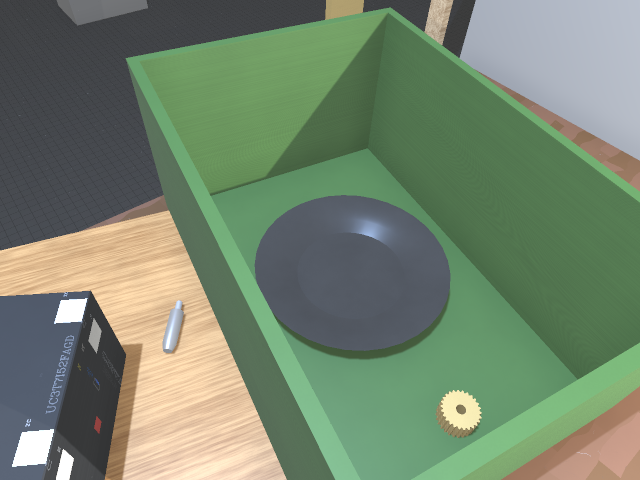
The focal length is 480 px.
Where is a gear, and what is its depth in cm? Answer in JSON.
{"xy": [458, 413], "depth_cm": 36.0}
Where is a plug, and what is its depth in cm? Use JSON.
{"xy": [173, 328], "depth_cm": 40.6}
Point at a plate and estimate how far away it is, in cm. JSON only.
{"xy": [352, 272], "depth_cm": 46.0}
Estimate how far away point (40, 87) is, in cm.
228.4
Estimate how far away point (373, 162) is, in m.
0.58
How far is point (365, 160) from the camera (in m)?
0.58
